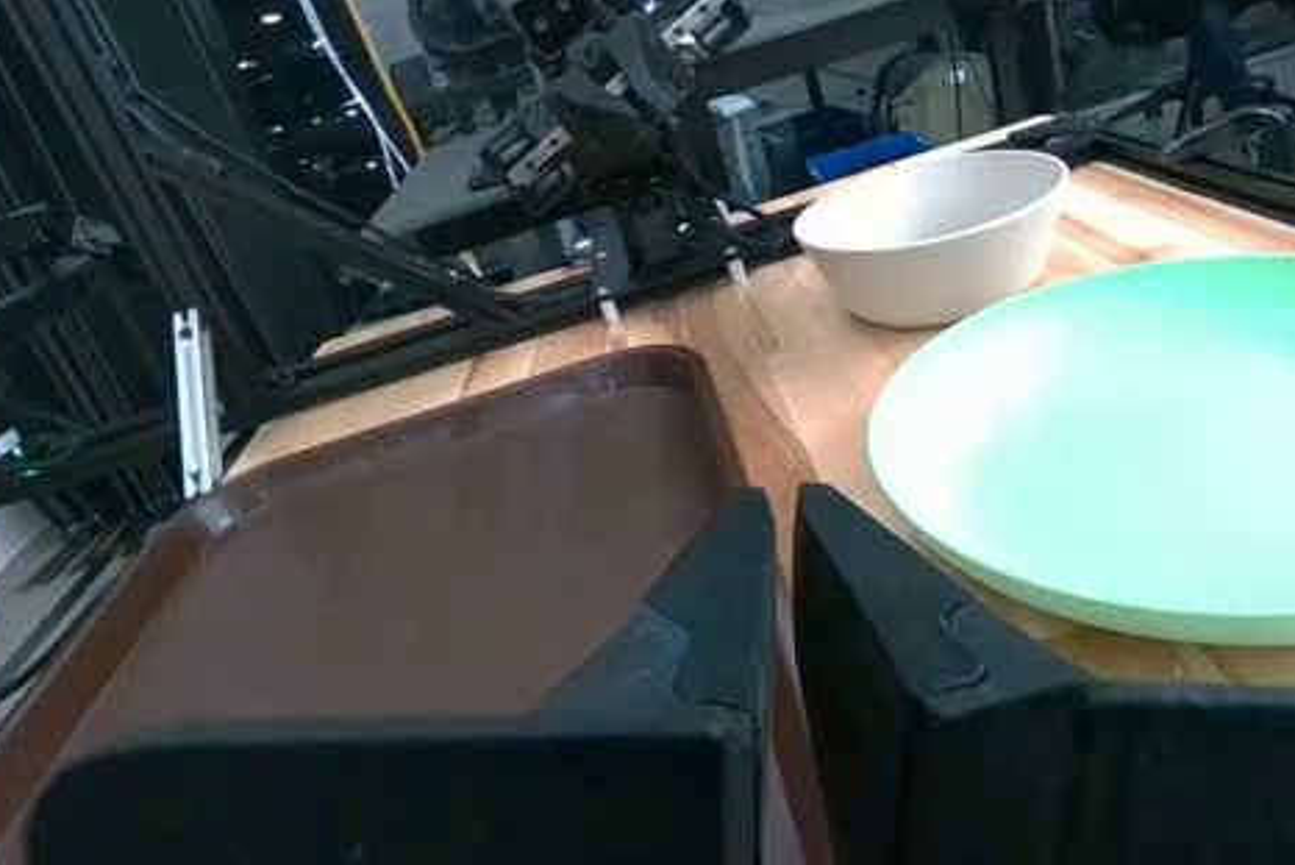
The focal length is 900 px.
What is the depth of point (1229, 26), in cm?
253.1
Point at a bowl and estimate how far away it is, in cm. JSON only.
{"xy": [960, 240], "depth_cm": 49.6}
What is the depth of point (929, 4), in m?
1.08
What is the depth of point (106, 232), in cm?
74.4
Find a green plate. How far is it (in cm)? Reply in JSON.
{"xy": [1224, 449], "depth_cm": 36.1}
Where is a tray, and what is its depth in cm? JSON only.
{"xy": [398, 577], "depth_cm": 46.4}
